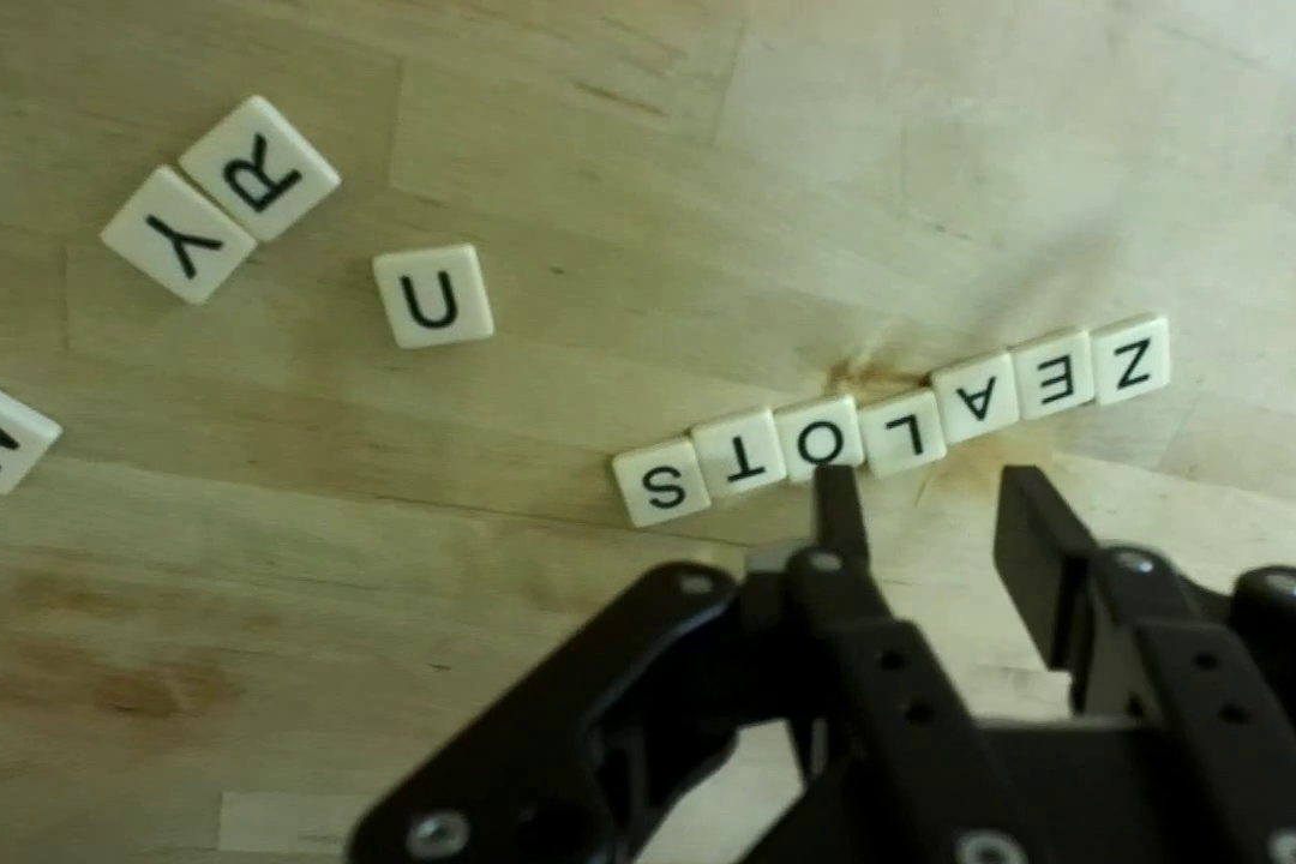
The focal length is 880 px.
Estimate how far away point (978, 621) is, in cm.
24.6
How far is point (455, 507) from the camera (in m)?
0.198
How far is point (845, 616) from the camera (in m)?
0.111
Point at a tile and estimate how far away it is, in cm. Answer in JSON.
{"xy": [255, 163], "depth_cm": 15.3}
